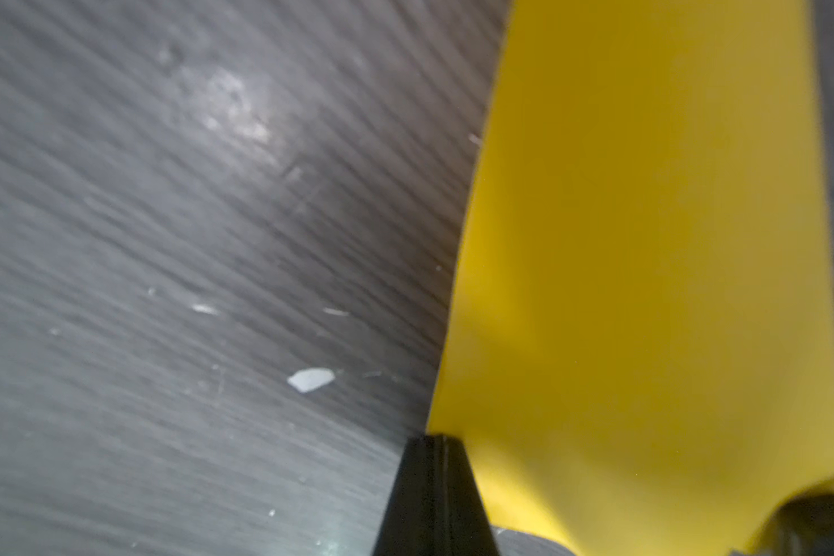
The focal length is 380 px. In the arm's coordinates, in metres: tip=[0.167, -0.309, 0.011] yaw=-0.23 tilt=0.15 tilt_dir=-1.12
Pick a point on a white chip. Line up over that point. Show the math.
White chip: pixel (310, 381)
Spot straight below the gripper: (425, 456)
Gap right in the image: about -0.024 m
Gap up in the image: about 0.029 m
Image right, in the arm's axes = (cos(yaw), sin(yaw)) = (cos(-0.23), sin(-0.23)) = (0.974, -0.228)
Image up, in the arm's axes = (-sin(yaw), cos(yaw)) = (0.228, 0.974)
Move = gap right * image right + gap up * image up = -0.024 * (0.974, -0.228) + 0.029 * (0.228, 0.974) = (-0.017, 0.034) m
Target = tip + move = (0.167, -0.309) + (-0.017, 0.034) = (0.150, -0.275) m
Length of the move = sqrt((-0.017)^2 + 0.034^2) = 0.038 m
Lined up before the move (within 0.02 m)? 0.038 >= 0.02, so no
